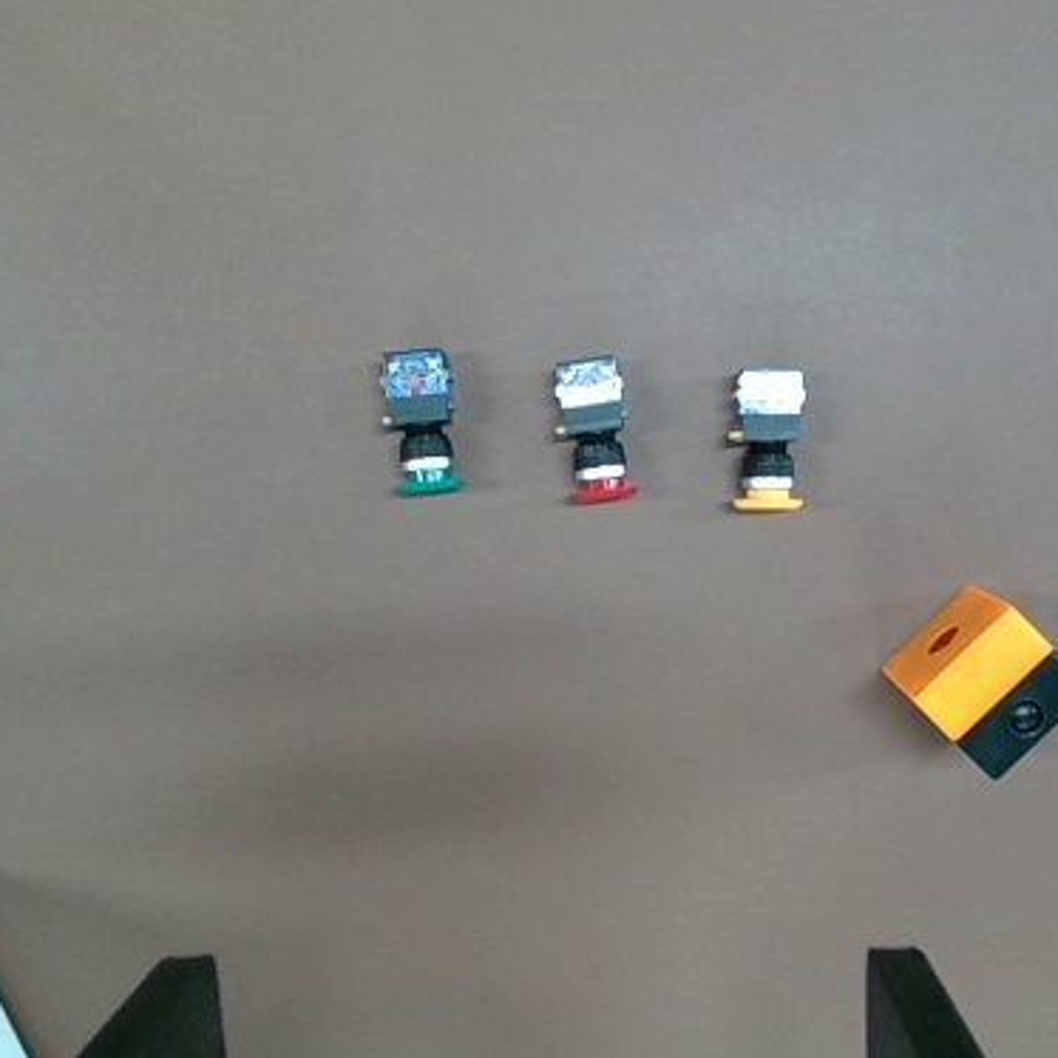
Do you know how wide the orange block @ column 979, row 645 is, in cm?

7.0 cm

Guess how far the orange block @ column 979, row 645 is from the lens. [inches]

22.5 in

